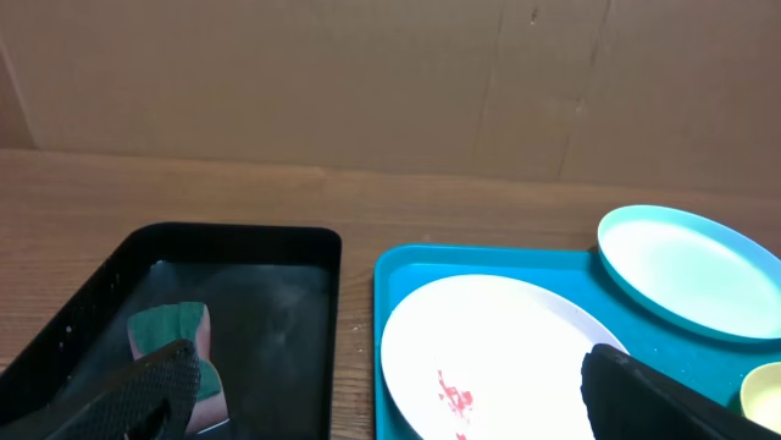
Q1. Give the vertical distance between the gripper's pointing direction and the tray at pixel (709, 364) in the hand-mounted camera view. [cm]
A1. 17.4 centimetres down

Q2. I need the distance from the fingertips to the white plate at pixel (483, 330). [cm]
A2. 24.9 centimetres

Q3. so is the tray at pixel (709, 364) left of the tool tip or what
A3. No

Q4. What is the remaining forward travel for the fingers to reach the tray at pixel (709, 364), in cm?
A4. 16.6 centimetres

